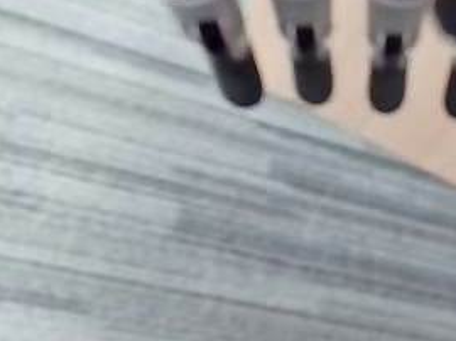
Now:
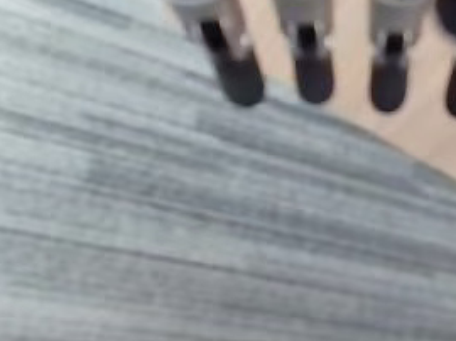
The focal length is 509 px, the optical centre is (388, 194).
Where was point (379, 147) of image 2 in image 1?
[444, 189]
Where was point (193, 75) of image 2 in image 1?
[265, 125]
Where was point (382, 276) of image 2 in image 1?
[452, 320]
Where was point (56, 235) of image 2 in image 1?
[146, 281]
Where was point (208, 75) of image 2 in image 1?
[282, 125]
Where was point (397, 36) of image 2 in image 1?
on the gripper
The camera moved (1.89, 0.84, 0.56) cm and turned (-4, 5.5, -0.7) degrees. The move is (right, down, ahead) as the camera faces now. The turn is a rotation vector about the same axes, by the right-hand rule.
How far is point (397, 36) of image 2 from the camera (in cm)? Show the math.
Same point in image 1: it moves with the camera, so can't triangulate
Depth ≈ 12.6 cm
